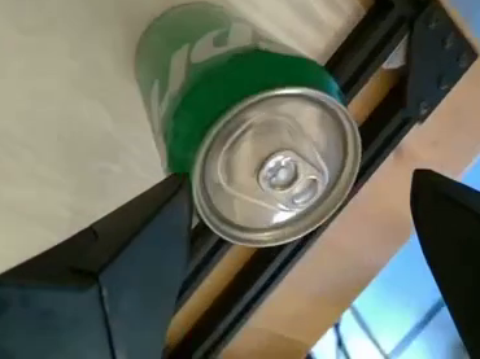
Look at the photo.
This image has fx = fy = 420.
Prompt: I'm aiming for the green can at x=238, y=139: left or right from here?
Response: left

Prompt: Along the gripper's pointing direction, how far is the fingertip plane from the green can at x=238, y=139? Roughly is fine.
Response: 0.02 metres

